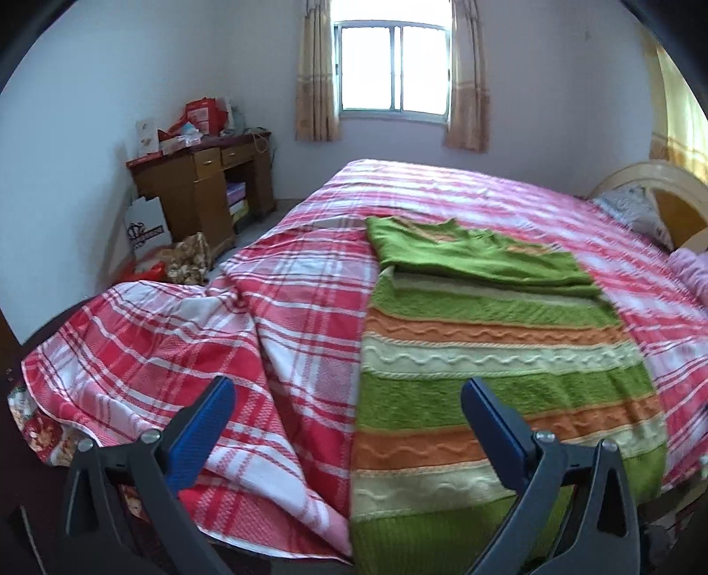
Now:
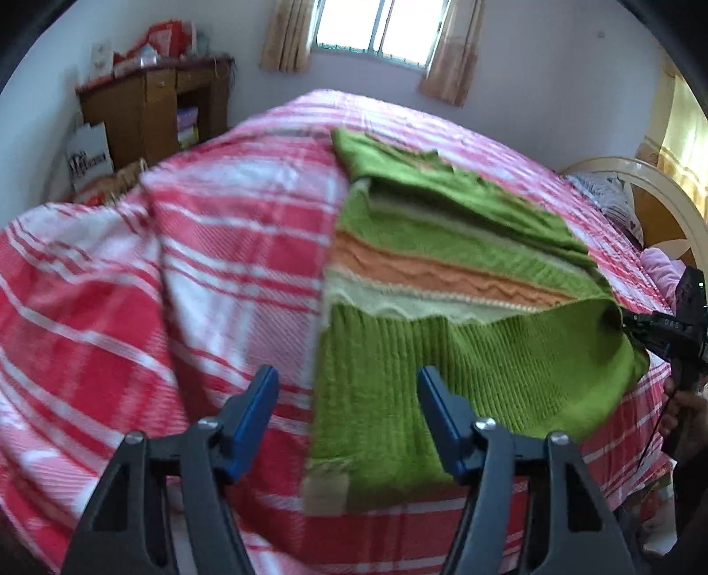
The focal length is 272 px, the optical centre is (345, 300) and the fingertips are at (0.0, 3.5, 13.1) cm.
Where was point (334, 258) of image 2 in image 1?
[367, 328]
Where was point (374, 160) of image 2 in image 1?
[397, 247]
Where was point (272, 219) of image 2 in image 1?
[327, 301]
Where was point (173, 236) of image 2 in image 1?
[263, 316]
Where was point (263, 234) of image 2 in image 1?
[322, 313]
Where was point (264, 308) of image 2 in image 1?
[326, 359]
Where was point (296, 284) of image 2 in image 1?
[345, 345]
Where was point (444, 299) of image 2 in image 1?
[442, 347]
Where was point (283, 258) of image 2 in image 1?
[336, 329]
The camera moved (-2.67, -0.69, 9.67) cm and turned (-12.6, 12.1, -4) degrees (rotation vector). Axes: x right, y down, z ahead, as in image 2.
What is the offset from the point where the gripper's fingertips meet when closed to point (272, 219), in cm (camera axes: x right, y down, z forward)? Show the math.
Match in image 1: (327, 301)
Lens distortion: too large to triangulate
Estimated depth ≈ 18.9 cm
Right of the camera ≈ -5.4 cm
Down from the camera ≈ -6.0 cm
From the fingertips = (right, down, depth) − fingertips = (-5.4, -6.0, 18.9) − (0.0, 3.5, 13.1) = (-5.4, -9.5, 5.8) cm
Between the fingers? no
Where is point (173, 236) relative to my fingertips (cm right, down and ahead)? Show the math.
Match in image 1: (263, 316)
Lens distortion: too large to triangulate
Estimated depth ≈ 14.9 cm
Right of the camera ≈ -11.3 cm
Down from the camera ≈ -4.2 cm
From the fingertips = (right, down, depth) − fingertips = (-11.3, -4.2, 14.9) − (0.0, 3.5, 13.1) = (-11.3, -7.7, 1.8) cm
Between the fingers? no
